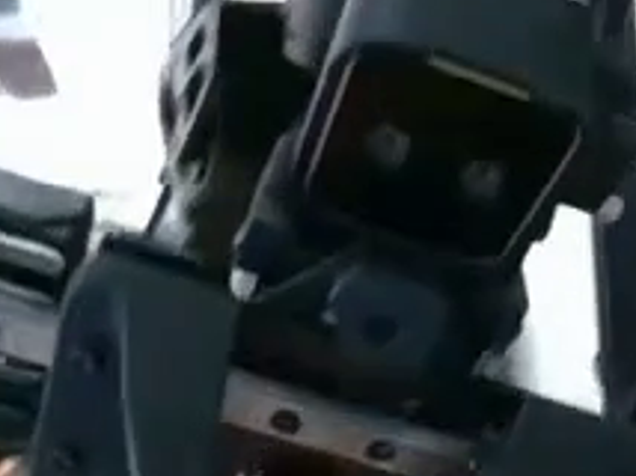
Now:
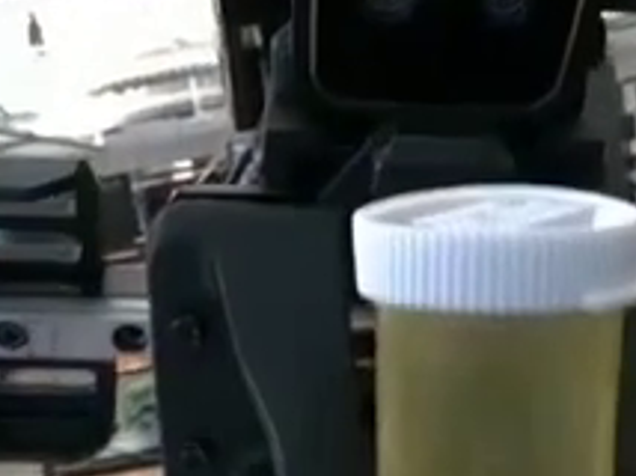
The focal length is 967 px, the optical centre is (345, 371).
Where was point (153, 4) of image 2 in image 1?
[6, 120]
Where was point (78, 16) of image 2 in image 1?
out of view
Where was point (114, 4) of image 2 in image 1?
out of view
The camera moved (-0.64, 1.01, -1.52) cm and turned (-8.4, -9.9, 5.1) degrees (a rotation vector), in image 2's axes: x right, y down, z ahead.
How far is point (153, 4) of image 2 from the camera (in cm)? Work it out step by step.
Same point in image 1: (6, 120)
Lens distortion: small
Corrected for the turn = (6, 120) rotated by (8.4, 9.9, -5.1) degrees = (146, 2)
Disparity in x = 146 − 153 = -7 px, too small to triangulate
Estimated depth ≈ 512.7 cm
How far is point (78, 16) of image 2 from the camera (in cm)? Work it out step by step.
Same point in image 1: out of view, so can't triangulate
Estimated depth ≈ 517.2 cm
